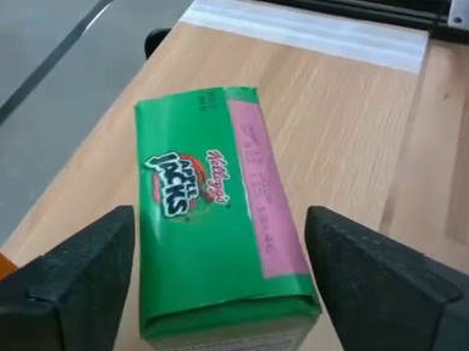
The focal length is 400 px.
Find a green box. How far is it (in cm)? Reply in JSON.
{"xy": [229, 307], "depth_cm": 8.7}
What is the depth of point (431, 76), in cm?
47.0
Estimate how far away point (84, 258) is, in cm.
7.3
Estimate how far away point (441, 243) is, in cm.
35.4
